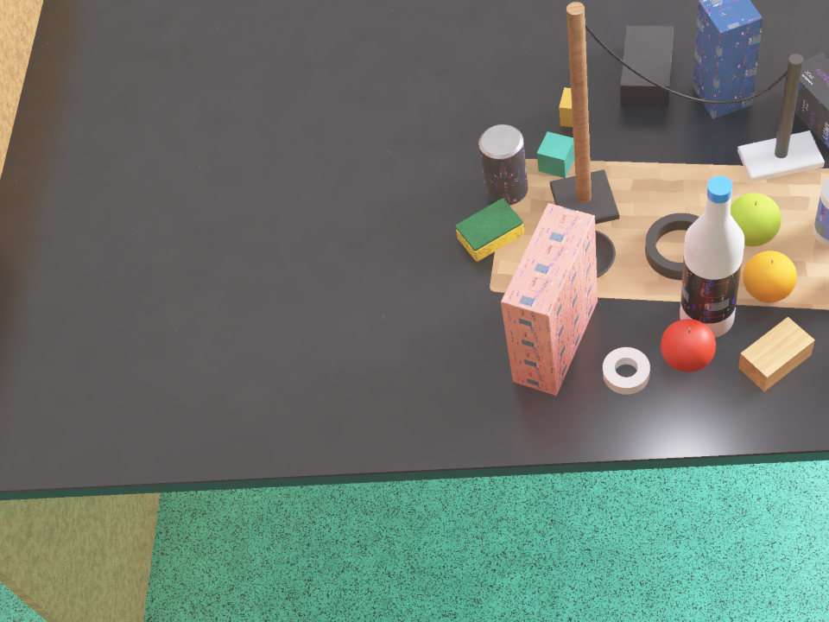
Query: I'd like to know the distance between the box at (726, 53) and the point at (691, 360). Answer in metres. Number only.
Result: 0.49
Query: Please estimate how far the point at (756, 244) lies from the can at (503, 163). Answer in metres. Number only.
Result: 0.38
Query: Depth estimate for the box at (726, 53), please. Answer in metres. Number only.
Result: 1.88
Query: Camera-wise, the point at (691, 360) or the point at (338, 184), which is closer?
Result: point at (691, 360)
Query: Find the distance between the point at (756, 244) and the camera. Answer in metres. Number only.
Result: 1.82
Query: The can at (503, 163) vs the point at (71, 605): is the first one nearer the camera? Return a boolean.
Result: True
